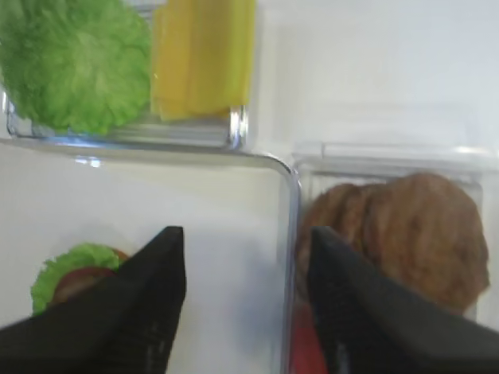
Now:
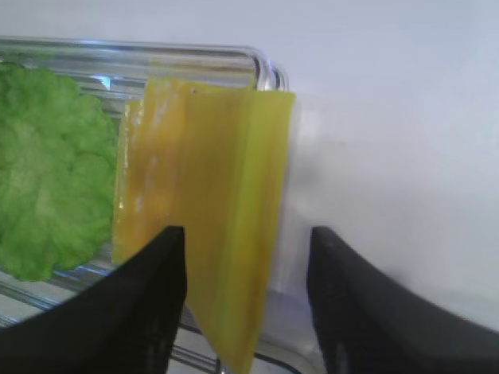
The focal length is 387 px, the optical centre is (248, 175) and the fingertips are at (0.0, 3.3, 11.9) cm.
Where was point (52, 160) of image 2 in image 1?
[105, 54]
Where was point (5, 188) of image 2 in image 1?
[72, 77]
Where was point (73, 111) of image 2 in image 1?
[118, 19]
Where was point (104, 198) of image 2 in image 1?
[142, 75]
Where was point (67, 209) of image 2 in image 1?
[117, 86]
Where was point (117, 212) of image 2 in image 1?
[153, 81]
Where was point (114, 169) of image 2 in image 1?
[148, 55]
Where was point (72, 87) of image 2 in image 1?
[118, 2]
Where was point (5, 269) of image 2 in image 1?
[75, 130]
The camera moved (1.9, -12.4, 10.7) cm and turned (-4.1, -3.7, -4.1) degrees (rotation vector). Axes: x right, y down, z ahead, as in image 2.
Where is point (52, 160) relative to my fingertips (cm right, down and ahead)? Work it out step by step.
In image 1: (105, 54)
Lens distortion: small
Corrected for the turn = (105, 54) rotated by (4.1, 3.7, 4.1) degrees = (139, 17)
Shift in y = 17 - 160 = -143 px
Pixels from centre = 17 - 175 = -158 px
Depth = (focal length * move down - pixels from centre * move ahead) / shift = (387 * (-12.4) - (-158) * 10.7) / (-143) = (-4798.8 - (-1690.6)) / (-143) = -3108.2 / (-143) = 21.7 cm
Right of the camera: about -10.8 cm
Down from the camera: about -0.9 cm
From the fingertips = (right, down, depth) - fingertips = (-10.8, -0.9, 21.7) - (0.0, 3.3, 11.9) = (-10.8, -4.2, 9.8) cm
Between the fingers? no
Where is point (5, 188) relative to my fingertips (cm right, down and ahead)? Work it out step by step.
In image 1: (72, 77)
Lens distortion: small
Corrected for the turn = (72, 77) rotated by (4.1, 3.7, 4.1) degrees = (106, 38)
Shift in y = 38 - 188 = -150 px
Pixels from centre = 38 - 175 = -137 px
Depth = (focal length * move down - pixels from centre * move ahead) / shift = (387 * (-12.4) - (-137) * 10.7) / (-150) = (-4798.8 - (-1465.9)) / (-150) = -3332.9 / (-150) = 22.2 cm
Right of the camera: about -13.7 cm
Down from the camera: about 0.8 cm
From the fingertips = (right, down, depth) - fingertips = (-13.7, 0.8, 22.2) - (0.0, 3.3, 11.9) = (-13.7, -2.5, 10.3) cm
Between the fingers? no
